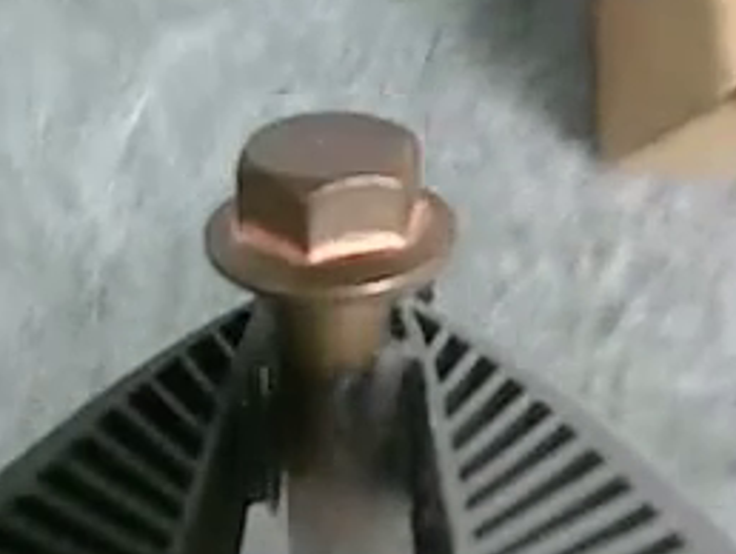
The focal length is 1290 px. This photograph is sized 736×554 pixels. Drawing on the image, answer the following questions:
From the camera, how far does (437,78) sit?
0.839 ft

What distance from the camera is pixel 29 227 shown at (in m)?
0.235

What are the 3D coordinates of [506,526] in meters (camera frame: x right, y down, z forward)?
(0.010, 0.018, 0.095)

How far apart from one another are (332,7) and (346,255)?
156mm

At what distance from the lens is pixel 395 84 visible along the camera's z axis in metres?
0.254

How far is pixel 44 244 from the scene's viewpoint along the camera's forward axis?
23.5cm

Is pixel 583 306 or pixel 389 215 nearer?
pixel 389 215

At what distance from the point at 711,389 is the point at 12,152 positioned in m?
0.141

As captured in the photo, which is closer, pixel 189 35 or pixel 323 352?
pixel 323 352

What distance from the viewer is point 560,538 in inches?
3.66

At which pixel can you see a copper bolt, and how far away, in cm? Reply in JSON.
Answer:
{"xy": [329, 204], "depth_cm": 10.4}

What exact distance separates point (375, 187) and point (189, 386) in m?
0.027

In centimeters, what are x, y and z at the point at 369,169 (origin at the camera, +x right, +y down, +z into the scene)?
(0.0, -0.9, 10.5)

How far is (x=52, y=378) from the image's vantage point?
231mm

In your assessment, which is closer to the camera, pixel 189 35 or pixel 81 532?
pixel 81 532

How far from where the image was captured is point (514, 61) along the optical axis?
26.0 centimetres

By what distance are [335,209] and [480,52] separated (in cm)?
16.1

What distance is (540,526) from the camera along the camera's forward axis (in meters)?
0.094
